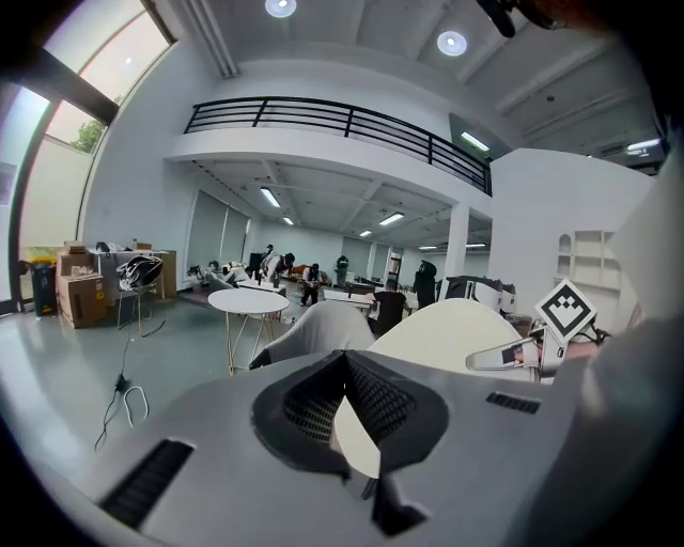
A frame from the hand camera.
Find which of the spot at pixel <348, 202> and the spot at pixel <472, 176> lies farther from the camera.

spot at pixel <348, 202>

If you measured straight from the spot at pixel <472, 176> to the spot at pixel <358, 157> with a ruler, what would you get (feet)? Just the number.

8.3

Is the spot at pixel <358, 157> nearer to the point the photo was taken from than the spot at pixel <314, 277>?

Yes

Work out how far the spot at pixel <464, 256> is from the camera's viewpoint. (Unit: feet) Just the number.

7.8

Which of the two, the spot at pixel <271, 285> or the spot at pixel <223, 347>, is further from the camera?

spot at pixel <271, 285>

